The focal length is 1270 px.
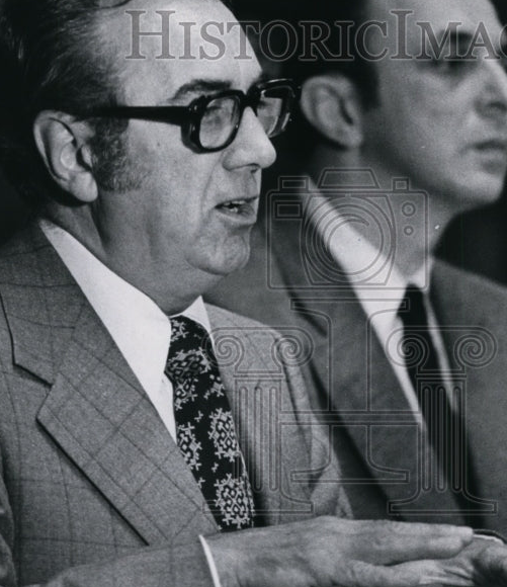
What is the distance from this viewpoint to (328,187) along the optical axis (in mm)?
3367

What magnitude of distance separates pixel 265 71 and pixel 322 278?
1.83ft

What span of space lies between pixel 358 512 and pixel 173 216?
2.98 feet

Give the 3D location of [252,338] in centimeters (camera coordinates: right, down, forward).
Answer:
(0, 12, 334)

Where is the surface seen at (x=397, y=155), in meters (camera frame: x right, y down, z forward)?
(0.38, -0.37, 3.39)

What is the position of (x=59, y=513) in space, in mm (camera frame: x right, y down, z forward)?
(-482, 545, 3143)

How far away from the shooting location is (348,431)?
3.34 metres

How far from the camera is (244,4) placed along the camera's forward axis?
3340 millimetres

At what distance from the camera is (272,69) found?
132 inches

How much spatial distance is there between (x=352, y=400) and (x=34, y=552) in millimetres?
902

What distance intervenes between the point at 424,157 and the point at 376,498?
911 millimetres

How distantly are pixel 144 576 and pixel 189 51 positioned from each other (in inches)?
52.4

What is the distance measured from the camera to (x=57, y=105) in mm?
3250

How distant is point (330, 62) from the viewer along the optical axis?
3369mm

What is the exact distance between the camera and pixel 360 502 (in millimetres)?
3308

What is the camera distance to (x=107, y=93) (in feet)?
10.7

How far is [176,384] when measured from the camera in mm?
3285

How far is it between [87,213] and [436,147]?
3.07 feet
